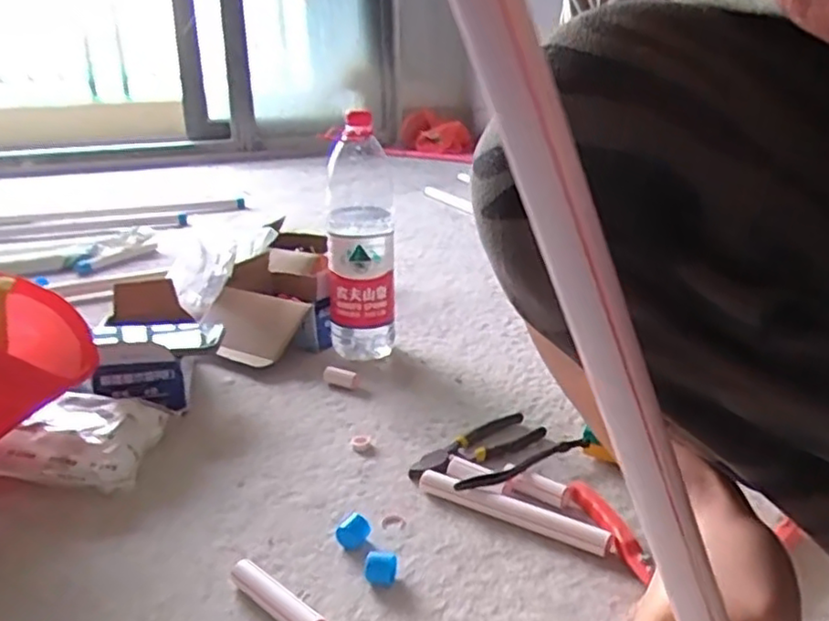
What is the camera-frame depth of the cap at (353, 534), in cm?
58.3
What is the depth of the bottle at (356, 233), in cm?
89.9
